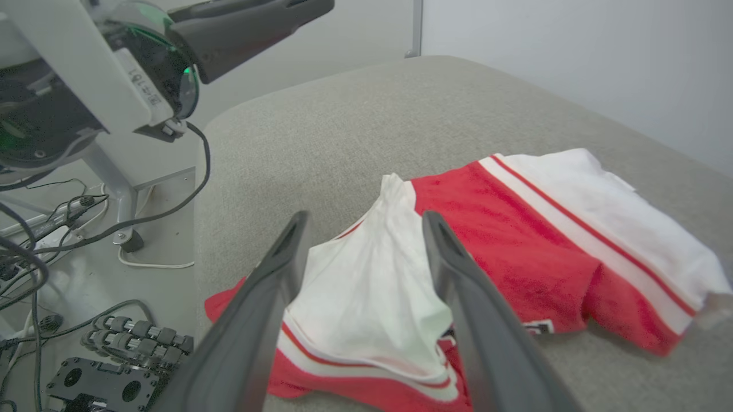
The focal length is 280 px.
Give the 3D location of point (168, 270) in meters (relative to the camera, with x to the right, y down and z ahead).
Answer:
(-0.537, 0.186, 0.747)

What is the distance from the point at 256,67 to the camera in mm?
805

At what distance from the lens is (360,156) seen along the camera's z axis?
29.1 cm

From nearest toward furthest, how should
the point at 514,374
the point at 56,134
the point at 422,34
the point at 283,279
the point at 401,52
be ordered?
the point at 514,374, the point at 283,279, the point at 56,134, the point at 422,34, the point at 401,52

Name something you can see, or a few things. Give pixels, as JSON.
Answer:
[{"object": "garment", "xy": [515, 240]}]

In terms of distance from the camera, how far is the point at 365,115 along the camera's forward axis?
351 mm

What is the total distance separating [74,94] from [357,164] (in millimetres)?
205

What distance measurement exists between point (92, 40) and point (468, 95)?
0.374m

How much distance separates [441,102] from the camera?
14.15 inches

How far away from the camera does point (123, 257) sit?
0.794 metres

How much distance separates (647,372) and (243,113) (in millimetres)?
482

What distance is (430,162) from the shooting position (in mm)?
270

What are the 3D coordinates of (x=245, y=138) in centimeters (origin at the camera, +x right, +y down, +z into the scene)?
(-15.4, -8.3, 35.8)

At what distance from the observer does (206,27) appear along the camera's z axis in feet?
0.601

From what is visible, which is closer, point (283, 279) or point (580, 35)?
point (283, 279)

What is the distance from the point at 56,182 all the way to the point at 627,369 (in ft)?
5.058

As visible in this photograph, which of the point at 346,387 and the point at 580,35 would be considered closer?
the point at 346,387

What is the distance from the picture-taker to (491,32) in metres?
0.609
